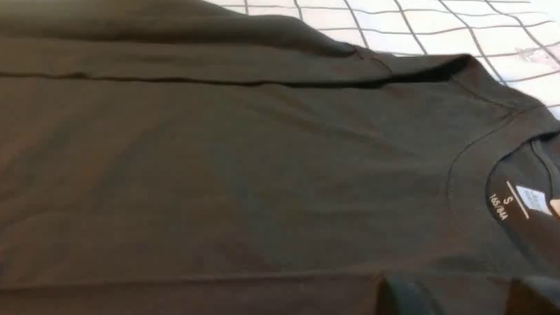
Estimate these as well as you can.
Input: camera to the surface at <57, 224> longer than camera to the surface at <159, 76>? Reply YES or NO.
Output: NO
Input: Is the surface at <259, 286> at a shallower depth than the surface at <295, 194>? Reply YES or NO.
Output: YES
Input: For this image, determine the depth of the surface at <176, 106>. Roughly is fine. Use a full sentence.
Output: The distance between the lens and the surface at <176, 106> is 42 centimeters.
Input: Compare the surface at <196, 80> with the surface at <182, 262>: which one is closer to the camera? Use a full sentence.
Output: Between the surface at <182, 262> and the surface at <196, 80>, the nearer to the camera turns out to be the surface at <182, 262>.
